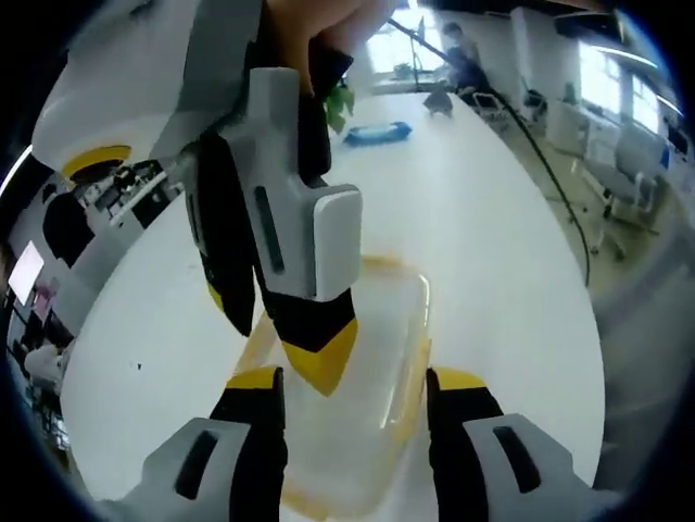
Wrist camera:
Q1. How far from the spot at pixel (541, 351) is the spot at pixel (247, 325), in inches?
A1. Approx. 10 in.

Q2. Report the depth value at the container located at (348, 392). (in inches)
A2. Approx. 7 in.

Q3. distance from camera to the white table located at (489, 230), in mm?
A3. Approx. 265 mm.

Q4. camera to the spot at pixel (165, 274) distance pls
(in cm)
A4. Approx. 35 cm.

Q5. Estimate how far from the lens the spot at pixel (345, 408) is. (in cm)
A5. Approx. 16 cm.

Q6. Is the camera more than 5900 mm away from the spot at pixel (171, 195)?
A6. No.

